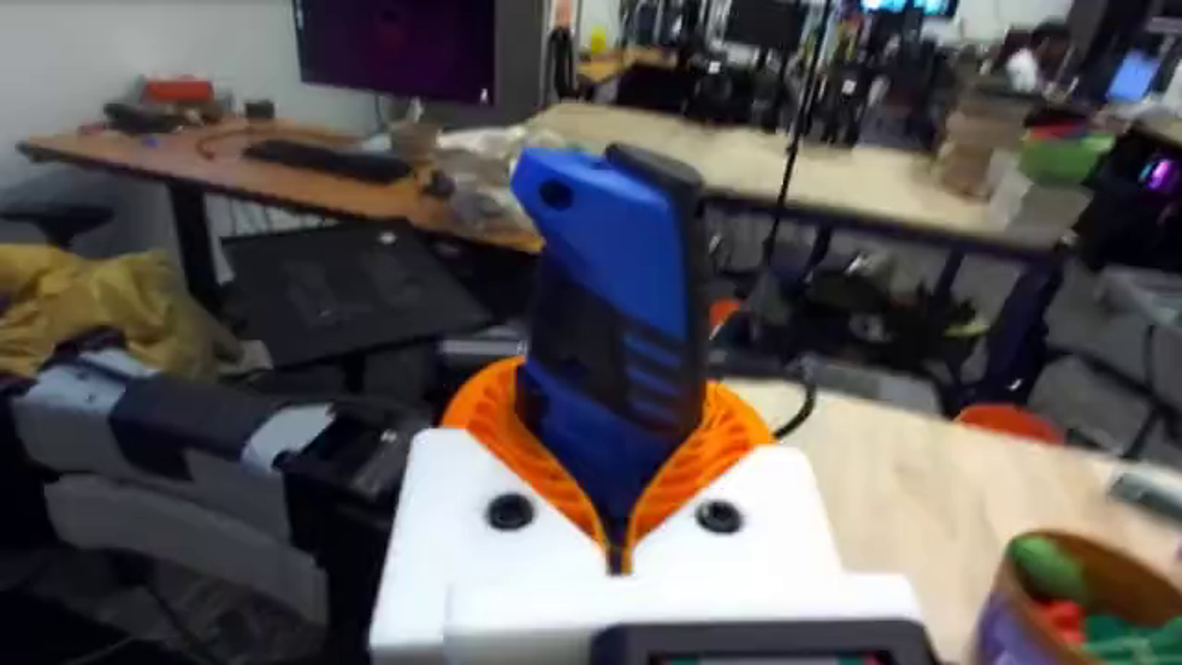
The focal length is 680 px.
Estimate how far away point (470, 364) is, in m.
0.299
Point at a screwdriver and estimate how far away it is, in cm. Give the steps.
Pixel: (610, 370)
Endpoints: (526, 359), (705, 354)
Apparent size = √((705 - 526)² + (359 - 354)²) = 179 px
Actual size ≈ 4.3 cm
Depth = focal length · actual size / apparent size = 680 · 4.3 / 179 = 16.3 cm
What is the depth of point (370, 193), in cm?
152.9
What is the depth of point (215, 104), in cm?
185.8
